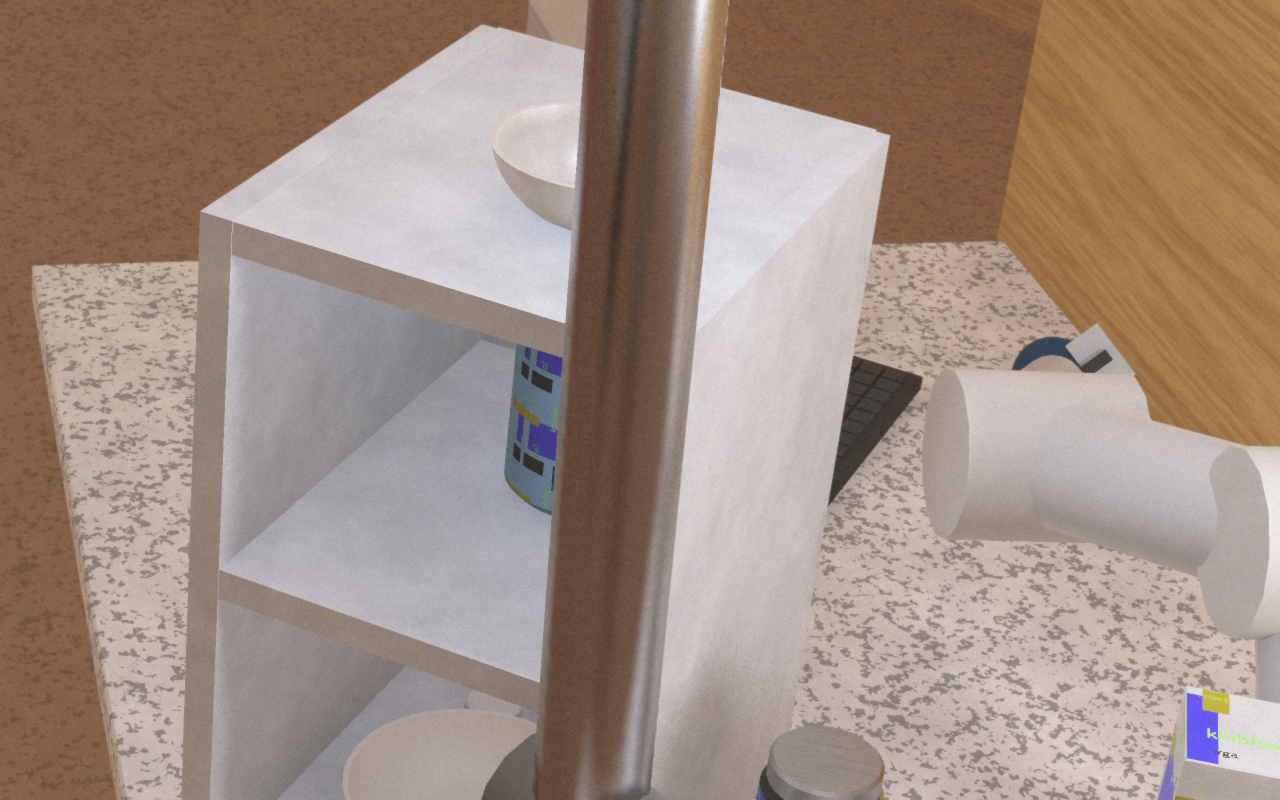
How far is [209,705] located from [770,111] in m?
0.437

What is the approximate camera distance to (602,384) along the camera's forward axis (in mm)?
1106

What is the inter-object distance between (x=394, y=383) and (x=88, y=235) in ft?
8.168

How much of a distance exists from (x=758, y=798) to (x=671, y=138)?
18.95 inches

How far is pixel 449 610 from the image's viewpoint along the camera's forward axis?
1.361m

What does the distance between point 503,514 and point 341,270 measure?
0.232m

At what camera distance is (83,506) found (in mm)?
1801

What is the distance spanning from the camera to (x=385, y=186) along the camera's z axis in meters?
1.325

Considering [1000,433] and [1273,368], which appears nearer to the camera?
[1000,433]

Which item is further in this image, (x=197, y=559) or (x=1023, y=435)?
(x=1023, y=435)

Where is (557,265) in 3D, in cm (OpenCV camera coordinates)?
(-3.9, -6.4, 127.1)

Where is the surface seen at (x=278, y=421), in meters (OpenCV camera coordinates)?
(-0.186, 0.011, 1.384)

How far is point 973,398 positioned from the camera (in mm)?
1511

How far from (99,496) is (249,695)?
0.407 meters

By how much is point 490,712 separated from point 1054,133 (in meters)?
0.877

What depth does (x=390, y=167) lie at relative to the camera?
1.345 metres

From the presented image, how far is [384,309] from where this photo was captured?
1.467 metres

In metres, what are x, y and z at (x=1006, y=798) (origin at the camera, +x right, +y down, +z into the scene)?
(0.222, 0.242, 1.632)

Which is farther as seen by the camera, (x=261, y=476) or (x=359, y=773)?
(x=359, y=773)

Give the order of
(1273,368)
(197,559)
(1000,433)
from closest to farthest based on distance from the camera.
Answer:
(197,559), (1000,433), (1273,368)

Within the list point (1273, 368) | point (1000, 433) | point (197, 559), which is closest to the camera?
point (197, 559)

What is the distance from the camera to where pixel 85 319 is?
2025 millimetres

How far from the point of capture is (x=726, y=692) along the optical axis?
1.470 m
